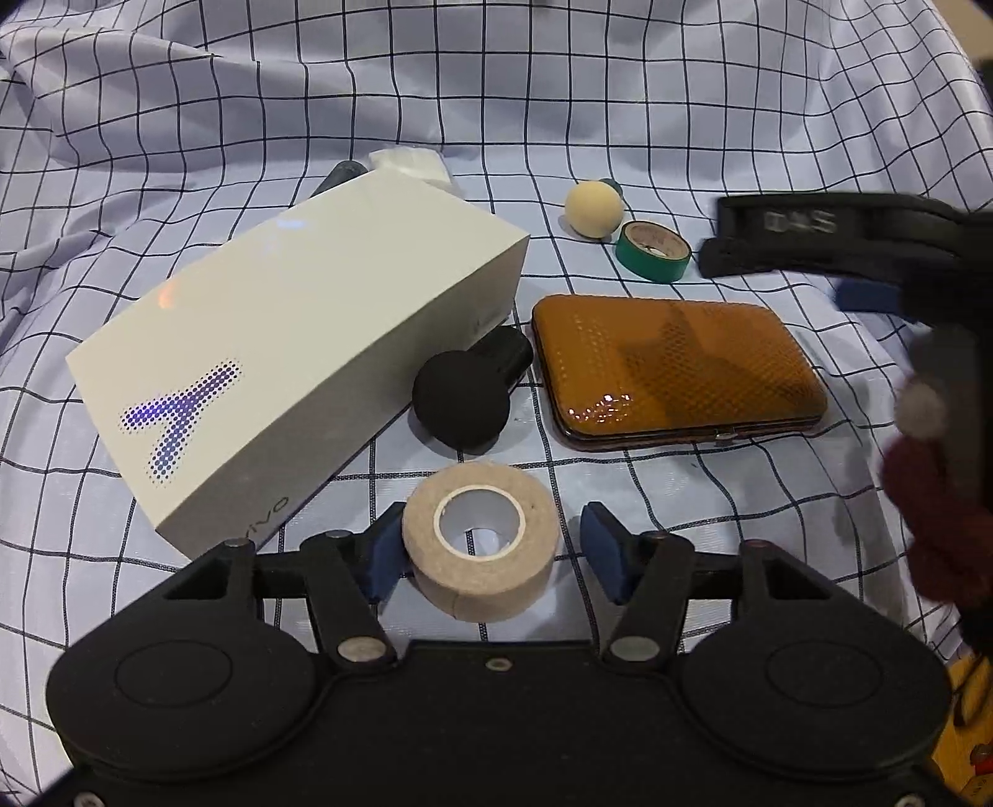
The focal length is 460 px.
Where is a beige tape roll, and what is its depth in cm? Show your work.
Location: (463, 497)
Edges: (410, 557), (558, 524)
Size in the image = sqrt((558 - 410)**2 + (557 - 524)**2) = 152 px
True size ~ 4.6 cm
Depth = focal length * true size / size in the image = 460 * 4.6 / 152 = 13.9 cm
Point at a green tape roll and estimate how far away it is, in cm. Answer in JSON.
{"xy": [650, 250], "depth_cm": 26.7}
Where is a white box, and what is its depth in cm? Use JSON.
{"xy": [233, 388], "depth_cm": 12.3}
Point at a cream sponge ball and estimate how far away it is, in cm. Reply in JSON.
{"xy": [594, 208], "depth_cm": 27.0}
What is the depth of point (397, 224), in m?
0.18
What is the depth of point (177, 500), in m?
0.10
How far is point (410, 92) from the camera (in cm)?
28.6
